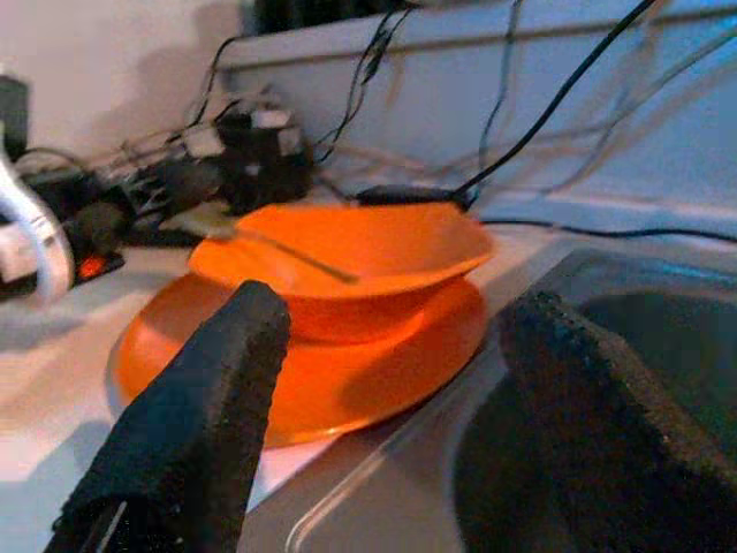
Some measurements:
[INFO] range the surface at (714, 273) to the surface at (691, 110): 142 millimeters
[INFO] depth at the surface at (259, 341): 84 millimeters
[INFO] the surface at (518, 229) depth: 506 millimeters
[INFO] range to the surface at (136, 220): 249 millimeters
[INFO] the surface at (666, 67) z-depth: 391 millimeters
[INFO] the surface at (624, 362) observed depth: 71 millimeters
